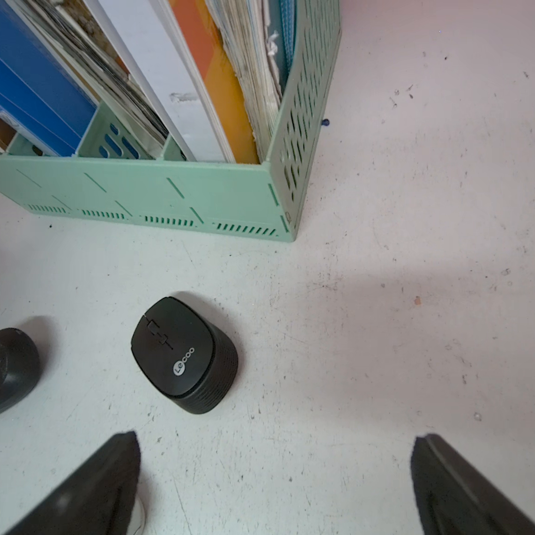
### Up or down relative to the camera picture to get the arm pointing at the mint-green file organizer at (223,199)?
Up, as the camera sees it.

### how much do we shift the wrist sideways to center the fingers on the mint-green file organizer
1.8 inches left, roughly.

### how far is the mint-green file organizer in front of gripper along the direction its pointing
6.8 inches from the fingertips.

